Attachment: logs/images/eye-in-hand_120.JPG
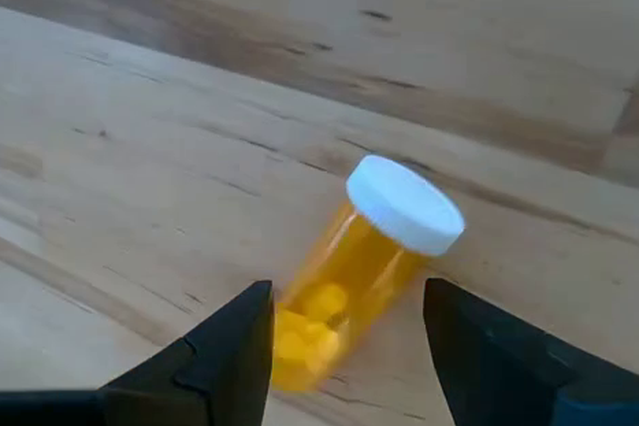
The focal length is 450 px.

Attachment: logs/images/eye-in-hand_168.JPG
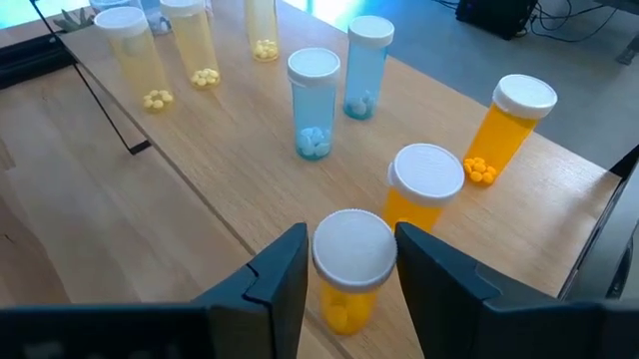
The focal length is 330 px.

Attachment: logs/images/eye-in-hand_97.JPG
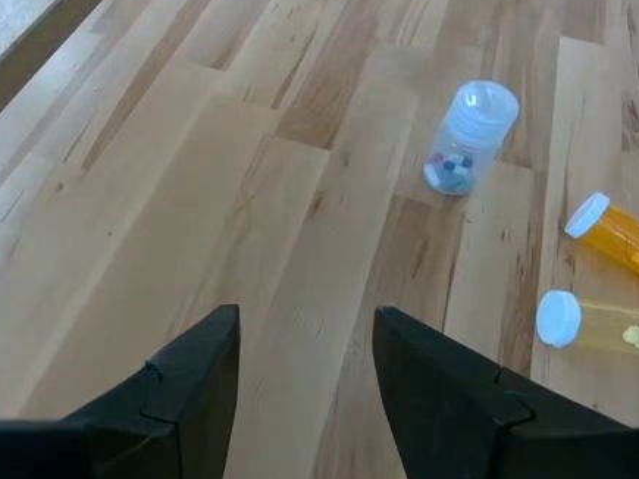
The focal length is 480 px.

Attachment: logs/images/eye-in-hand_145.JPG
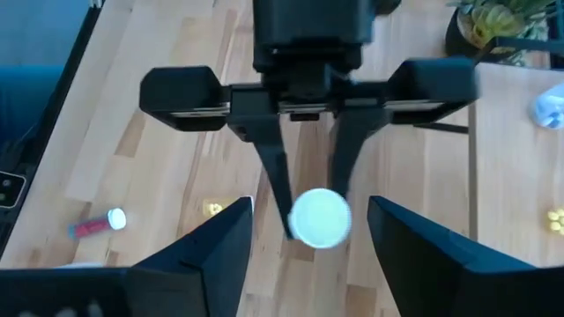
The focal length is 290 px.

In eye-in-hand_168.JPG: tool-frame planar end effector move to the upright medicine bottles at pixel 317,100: Left 1.5 centimeters / up 3.6 centimeters.
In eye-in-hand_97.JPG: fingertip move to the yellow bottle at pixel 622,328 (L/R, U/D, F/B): Right 16.6 centimeters / down 6.5 centimeters / forward 11.4 centimeters.
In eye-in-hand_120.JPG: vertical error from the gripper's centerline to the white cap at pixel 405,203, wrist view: Up 2.7 centimeters.
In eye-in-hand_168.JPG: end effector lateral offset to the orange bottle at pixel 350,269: Left 0.4 centimeters.
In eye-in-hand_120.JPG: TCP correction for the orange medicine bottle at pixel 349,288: Left 0.2 centimeters / up 0.1 centimeters.
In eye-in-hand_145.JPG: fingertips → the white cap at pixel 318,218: 2.8 centimeters.
